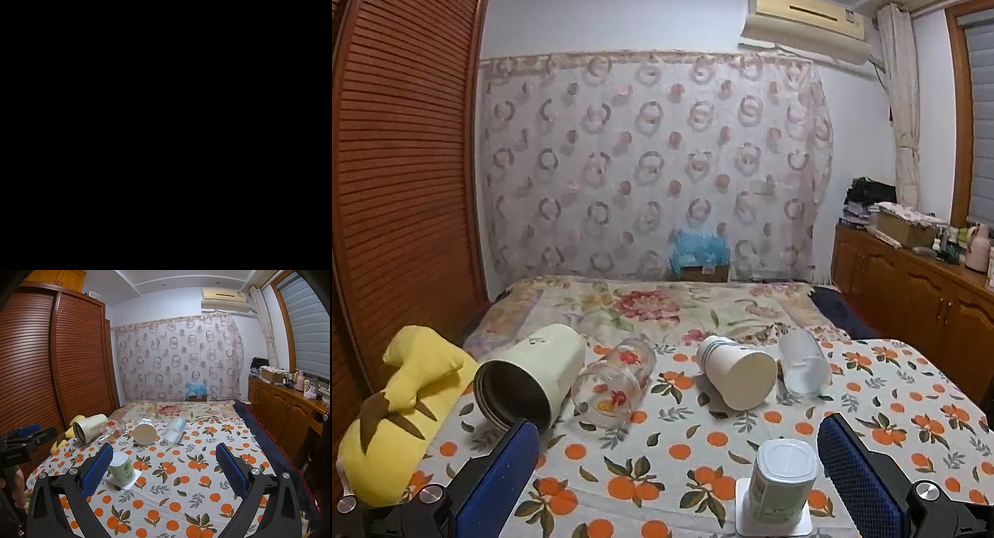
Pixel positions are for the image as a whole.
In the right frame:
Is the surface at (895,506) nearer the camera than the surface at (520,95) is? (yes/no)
yes

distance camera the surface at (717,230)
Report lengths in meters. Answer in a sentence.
It's 2.26 m away.

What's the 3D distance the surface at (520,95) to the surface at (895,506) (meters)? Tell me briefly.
~2.46 m

